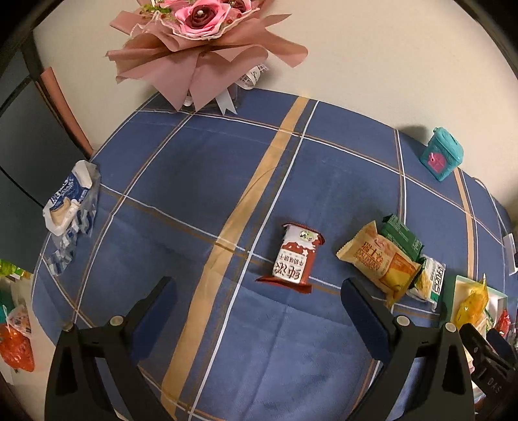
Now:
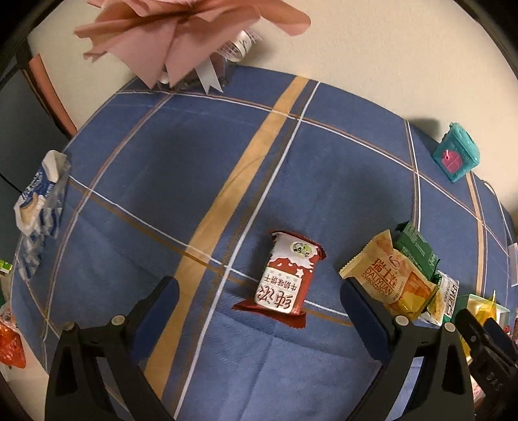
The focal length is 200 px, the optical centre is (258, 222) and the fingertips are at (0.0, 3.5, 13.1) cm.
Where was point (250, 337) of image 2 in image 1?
[268, 307]
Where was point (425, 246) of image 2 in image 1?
[408, 234]
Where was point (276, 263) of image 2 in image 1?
[287, 245]
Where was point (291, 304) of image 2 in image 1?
[300, 276]
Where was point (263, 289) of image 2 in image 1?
[278, 265]
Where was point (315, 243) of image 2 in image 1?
[316, 231]
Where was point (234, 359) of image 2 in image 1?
[256, 326]
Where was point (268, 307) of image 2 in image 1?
[282, 278]
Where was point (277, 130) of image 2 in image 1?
[284, 146]
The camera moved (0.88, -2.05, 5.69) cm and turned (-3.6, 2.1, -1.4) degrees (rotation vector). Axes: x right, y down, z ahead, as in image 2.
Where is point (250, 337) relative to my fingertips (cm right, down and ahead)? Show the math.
Match in image 1: (268, 307)
Lens distortion: too large to triangulate
Depth by eye ≈ 15.3 cm
Right of the camera ≈ -0.7 cm
Down from the camera ≈ 10.1 cm
From the fingertips = (right, down, depth) - fingertips = (-0.7, 10.1, 15.3) - (0.0, 3.5, 13.1) = (-0.7, 6.6, 2.2) cm
If I closed now, would that point be between the fingertips? no
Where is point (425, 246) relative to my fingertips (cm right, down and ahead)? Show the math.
Match in image 1: (408, 234)
Lens distortion: too large to triangulate
Depth by eye ≈ 16.1 cm
Right of the camera ≈ 18.4 cm
Down from the camera ≈ 2.7 cm
From the fingertips = (right, down, depth) - fingertips = (18.4, 2.7, 16.1) - (0.0, 3.5, 13.1) = (18.4, -0.8, 3.0) cm
If I closed now, would that point be between the fingertips? no
